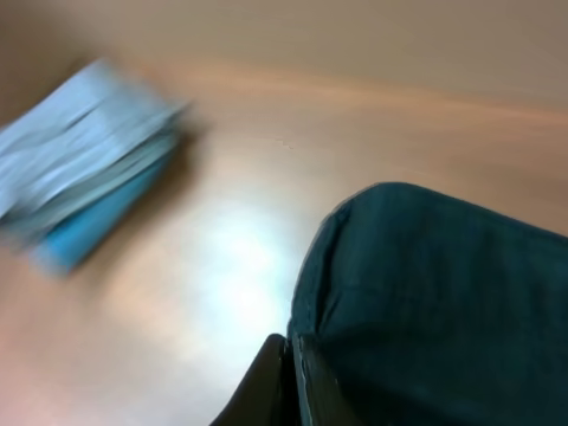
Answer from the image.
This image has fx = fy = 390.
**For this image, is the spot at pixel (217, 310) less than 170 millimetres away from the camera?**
Nope.

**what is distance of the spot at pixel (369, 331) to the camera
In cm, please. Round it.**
The depth is 32 centimetres.

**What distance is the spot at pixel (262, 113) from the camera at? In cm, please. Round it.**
It's 52 centimetres away.

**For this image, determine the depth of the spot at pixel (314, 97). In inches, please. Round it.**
I'd say 20 inches.

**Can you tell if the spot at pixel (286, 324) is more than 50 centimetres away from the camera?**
Nope.

